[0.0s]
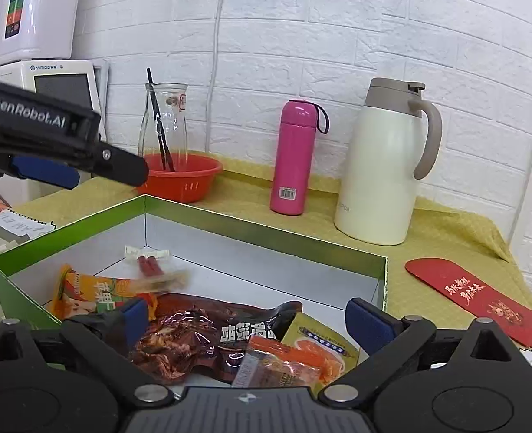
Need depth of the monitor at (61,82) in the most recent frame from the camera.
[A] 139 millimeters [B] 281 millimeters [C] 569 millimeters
C
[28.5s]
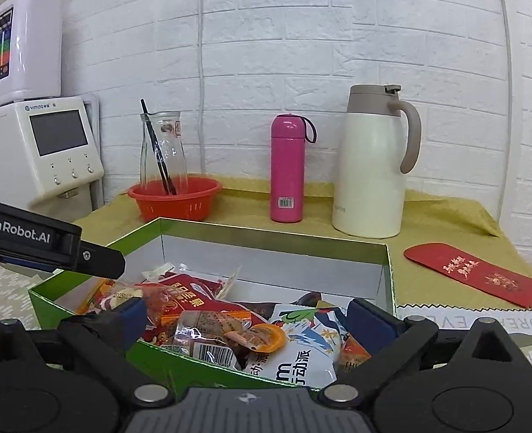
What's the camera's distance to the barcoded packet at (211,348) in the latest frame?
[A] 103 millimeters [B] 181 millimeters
B
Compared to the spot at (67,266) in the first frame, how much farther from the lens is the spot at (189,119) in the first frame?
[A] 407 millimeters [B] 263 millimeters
A
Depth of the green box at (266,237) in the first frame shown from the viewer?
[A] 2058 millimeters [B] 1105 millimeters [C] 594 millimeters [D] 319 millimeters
D
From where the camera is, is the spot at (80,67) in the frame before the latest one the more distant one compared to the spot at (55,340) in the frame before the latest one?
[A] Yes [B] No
A
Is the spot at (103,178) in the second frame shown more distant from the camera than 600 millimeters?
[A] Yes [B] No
A
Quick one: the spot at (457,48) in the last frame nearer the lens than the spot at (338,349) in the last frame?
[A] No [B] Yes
A
